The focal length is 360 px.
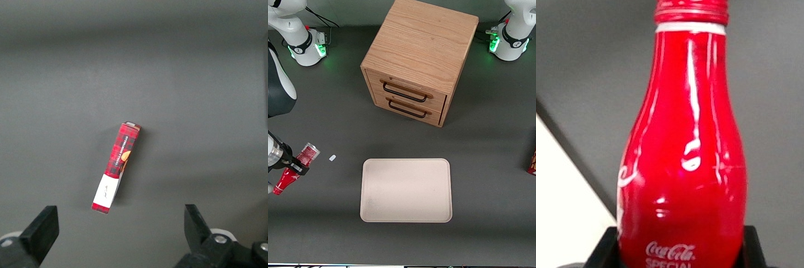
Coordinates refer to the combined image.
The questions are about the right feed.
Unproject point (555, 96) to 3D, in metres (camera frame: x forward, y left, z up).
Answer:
(0.444, 0.139, 0.047)

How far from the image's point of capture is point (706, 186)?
11.6cm

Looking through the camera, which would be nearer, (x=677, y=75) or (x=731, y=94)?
(x=677, y=75)

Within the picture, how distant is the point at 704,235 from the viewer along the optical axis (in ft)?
0.387

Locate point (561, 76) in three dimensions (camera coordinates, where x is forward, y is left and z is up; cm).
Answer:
(44.0, 13.1, 7.0)

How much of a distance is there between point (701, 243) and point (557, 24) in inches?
14.96

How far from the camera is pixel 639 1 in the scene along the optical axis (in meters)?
0.416

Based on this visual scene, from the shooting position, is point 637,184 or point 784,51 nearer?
point 637,184

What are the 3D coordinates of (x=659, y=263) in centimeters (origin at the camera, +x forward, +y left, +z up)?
(12.1, 0.3, -4.4)

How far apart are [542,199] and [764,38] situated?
1.124 ft

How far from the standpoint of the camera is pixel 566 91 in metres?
0.442

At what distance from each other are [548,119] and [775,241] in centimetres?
32.9

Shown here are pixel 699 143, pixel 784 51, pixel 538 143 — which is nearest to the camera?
pixel 699 143

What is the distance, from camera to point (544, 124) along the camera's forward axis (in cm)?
45.1

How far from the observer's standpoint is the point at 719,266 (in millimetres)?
123

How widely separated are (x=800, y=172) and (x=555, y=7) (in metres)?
0.361

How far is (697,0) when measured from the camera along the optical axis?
0.116 m

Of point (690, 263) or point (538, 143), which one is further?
point (538, 143)

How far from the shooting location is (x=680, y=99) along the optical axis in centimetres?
11.9

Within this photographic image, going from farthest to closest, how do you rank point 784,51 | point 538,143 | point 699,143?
point 538,143 → point 784,51 → point 699,143

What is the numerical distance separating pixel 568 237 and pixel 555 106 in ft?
0.563

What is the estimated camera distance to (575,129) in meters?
0.450

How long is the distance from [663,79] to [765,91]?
12.85 inches
